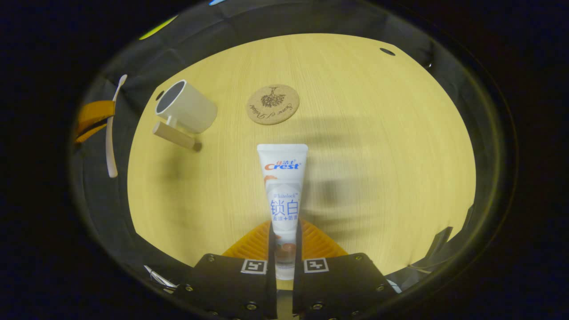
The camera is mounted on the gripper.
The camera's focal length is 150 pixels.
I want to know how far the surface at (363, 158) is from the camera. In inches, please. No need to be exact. About 7 in from the camera.
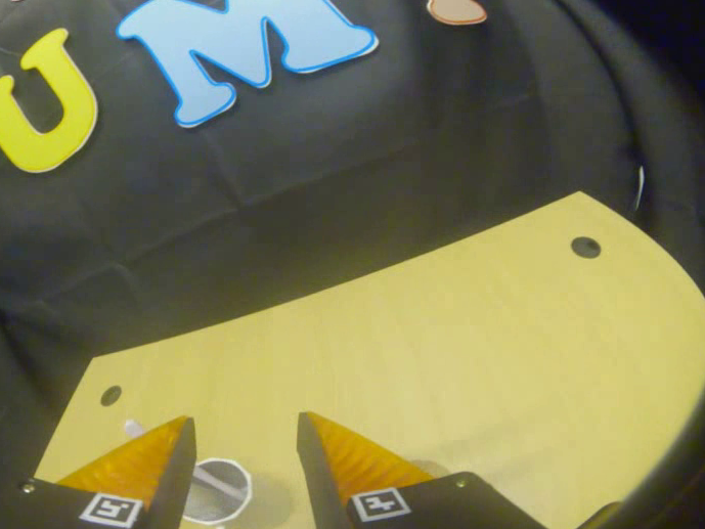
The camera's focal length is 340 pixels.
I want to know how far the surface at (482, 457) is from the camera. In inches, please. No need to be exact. About 10 in from the camera.
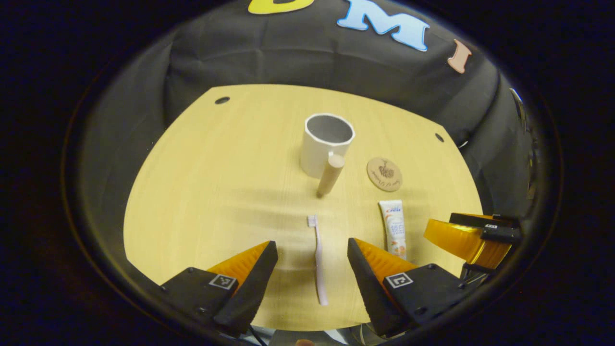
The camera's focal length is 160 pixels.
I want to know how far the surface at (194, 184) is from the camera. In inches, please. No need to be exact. About 9 in from the camera.
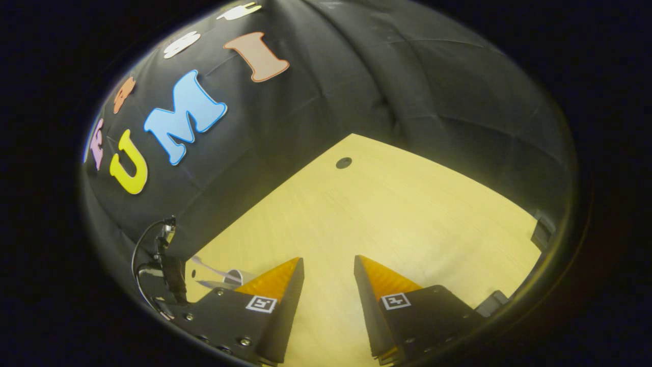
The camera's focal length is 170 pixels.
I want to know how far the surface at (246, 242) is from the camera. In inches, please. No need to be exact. About 20 in from the camera.
